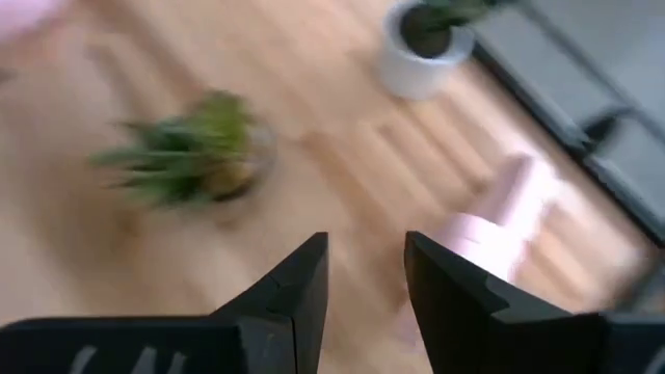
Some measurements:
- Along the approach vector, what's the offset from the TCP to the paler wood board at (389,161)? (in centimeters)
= 30.5
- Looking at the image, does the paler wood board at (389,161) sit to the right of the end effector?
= Yes
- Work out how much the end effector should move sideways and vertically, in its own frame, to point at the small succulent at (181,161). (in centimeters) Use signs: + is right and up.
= (-14.1, -2.2)
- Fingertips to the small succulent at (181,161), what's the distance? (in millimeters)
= 224
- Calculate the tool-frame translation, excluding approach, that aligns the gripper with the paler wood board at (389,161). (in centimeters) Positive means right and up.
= (5.1, -6.1)
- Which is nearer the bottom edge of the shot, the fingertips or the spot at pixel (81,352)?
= The spot at pixel (81,352)
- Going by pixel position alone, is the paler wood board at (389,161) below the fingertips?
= No
